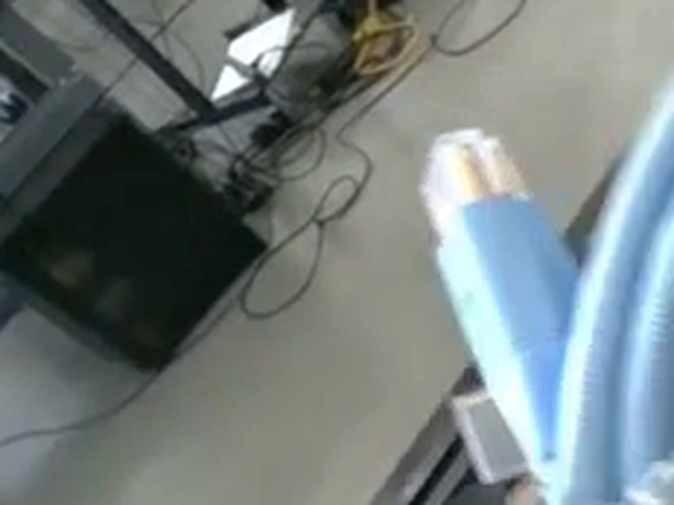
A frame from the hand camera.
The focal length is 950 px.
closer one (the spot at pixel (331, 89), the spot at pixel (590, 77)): The spot at pixel (590, 77).
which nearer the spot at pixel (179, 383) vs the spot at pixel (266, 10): The spot at pixel (179, 383).
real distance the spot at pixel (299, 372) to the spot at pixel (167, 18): 1.87 m.
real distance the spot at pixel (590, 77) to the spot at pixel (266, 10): 1.42 m.
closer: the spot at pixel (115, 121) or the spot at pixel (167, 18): The spot at pixel (115, 121).
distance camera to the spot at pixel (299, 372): 2.14 m.
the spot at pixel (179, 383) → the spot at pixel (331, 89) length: 1.07 m.
